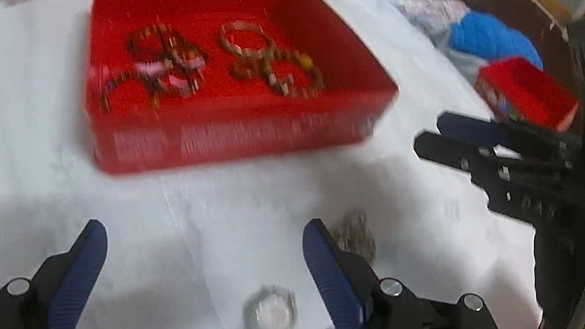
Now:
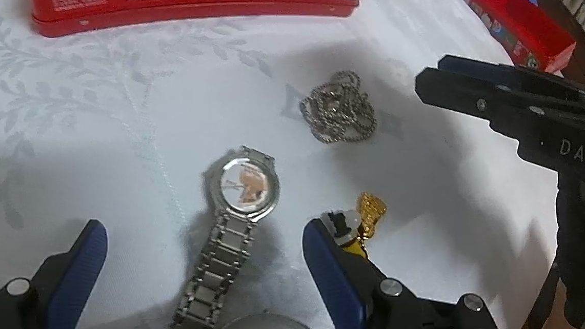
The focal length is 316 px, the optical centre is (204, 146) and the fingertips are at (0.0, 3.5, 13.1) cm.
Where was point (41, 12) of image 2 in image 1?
[105, 158]
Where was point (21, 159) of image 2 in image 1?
[103, 292]
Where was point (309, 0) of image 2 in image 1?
[331, 142]
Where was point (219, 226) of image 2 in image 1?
out of view
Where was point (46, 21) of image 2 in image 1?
[109, 165]
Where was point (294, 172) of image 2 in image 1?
[309, 302]
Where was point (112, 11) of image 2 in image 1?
[167, 162]
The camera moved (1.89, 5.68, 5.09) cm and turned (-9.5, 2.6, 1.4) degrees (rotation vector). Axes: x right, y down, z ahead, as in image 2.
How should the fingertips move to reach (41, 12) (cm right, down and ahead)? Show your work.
Same point in image 1: (105, 158)
Lens distortion: too large to triangulate
Depth by eye ≈ 15.8 cm
Right of the camera ≈ -9.8 cm
Down from the camera ≈ -8.0 cm
From the fingertips = (right, down, depth) - fingertips = (-9.8, -8.0, 15.8) - (0.0, 3.5, 13.1) = (-9.8, -11.5, 2.7) cm
Between the fingers? no
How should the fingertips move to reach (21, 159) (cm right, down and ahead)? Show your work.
Same point in image 1: (103, 292)
Lens distortion: too large to triangulate
Depth by eye ≈ 13.5 cm
Right of the camera ≈ -8.9 cm
Down from the camera ≈ 0.6 cm
From the fingertips = (right, down, depth) - fingertips = (-8.9, 0.6, 13.5) - (0.0, 3.5, 13.1) = (-8.9, -2.9, 0.4) cm
Between the fingers? no
